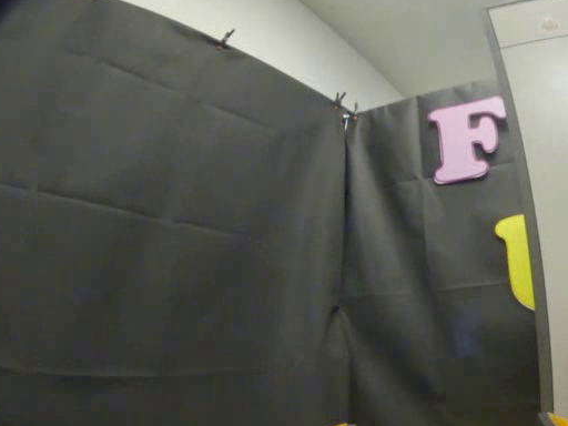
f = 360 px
> How far away from the viewer does the spot at pixel column 555, row 37 sit? Give it in inches. A rough figure will do.
16
> Which of the spot at pixel column 206, row 108 and the spot at pixel column 311, row 97 is at the greater distance from the camera?
spot at pixel column 311, row 97
> In this picture, how far from the camera is the spot at pixel column 304, row 9? Give it in inches. A rough figure will do.
78
> Depth reading at the spot at pixel column 141, row 282? Give it in inches. A rough figure will do.
29
> Give the depth of the spot at pixel column 302, row 325 relative to the camera. Give it in inches. A rough figure will do.
37
